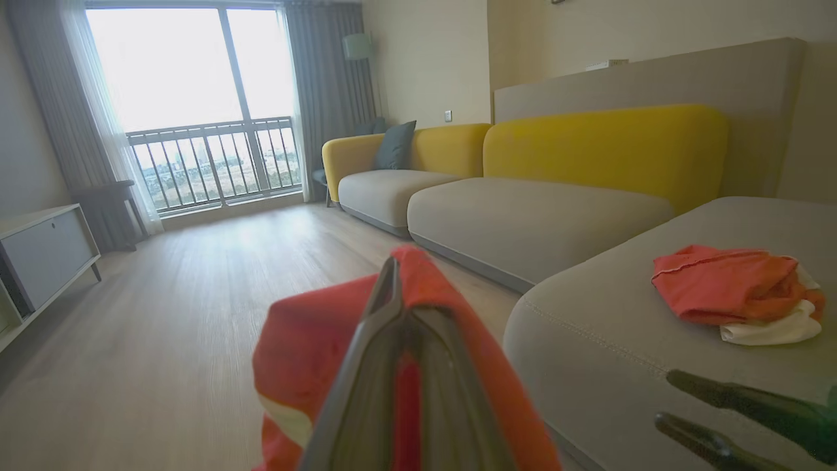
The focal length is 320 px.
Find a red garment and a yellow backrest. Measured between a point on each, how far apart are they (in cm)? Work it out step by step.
Red garment: at (722, 286), depth ≈ 44.5 cm
Yellow backrest: at (649, 151), depth ≈ 122.3 cm
Offset across the image ≈ 60.5 cm
Depth offset = 122.3 − 44.5 = 77.8 cm
Distance = √(offset across the image² + depth offset²) = √(60.5² + 77.8²) = 98.6 cm
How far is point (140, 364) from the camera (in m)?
1.141
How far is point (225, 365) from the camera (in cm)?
109.1
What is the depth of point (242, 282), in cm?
174.7
